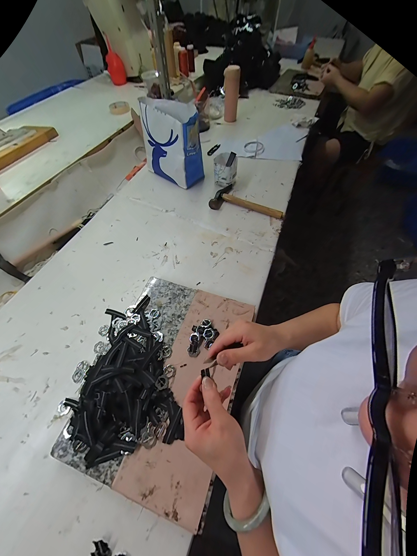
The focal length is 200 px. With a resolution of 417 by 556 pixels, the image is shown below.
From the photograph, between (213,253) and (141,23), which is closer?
(213,253)

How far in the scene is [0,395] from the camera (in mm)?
407

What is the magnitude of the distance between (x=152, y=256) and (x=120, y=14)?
3.795ft

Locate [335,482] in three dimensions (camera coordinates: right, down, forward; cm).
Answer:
(12.0, 19.3, 18.8)

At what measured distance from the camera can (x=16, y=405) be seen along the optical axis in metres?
0.400

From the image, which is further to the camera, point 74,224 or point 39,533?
point 74,224

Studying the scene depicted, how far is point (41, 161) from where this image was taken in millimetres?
696

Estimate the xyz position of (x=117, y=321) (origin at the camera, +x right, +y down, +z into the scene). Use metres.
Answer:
(-0.221, 0.105, 0.486)

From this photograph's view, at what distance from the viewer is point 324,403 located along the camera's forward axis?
0.769 feet

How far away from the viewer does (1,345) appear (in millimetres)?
460

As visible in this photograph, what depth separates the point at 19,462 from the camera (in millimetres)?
353

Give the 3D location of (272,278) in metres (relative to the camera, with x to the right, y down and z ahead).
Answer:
(0.423, 0.001, 1.319)

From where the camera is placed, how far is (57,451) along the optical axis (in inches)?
13.51

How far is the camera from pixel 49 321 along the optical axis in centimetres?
49.0

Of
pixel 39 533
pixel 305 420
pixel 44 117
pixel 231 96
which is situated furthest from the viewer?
pixel 44 117

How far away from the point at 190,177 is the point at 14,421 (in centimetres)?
78.2

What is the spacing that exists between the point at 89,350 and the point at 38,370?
0.356 ft

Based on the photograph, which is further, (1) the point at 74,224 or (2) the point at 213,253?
(1) the point at 74,224

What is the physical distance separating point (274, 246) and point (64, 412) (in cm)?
64.3

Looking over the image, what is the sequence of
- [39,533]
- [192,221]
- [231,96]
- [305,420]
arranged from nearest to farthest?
[305,420], [39,533], [192,221], [231,96]

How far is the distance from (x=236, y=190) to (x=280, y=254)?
0.647m

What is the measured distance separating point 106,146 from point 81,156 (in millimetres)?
114

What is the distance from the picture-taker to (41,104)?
1.130 metres
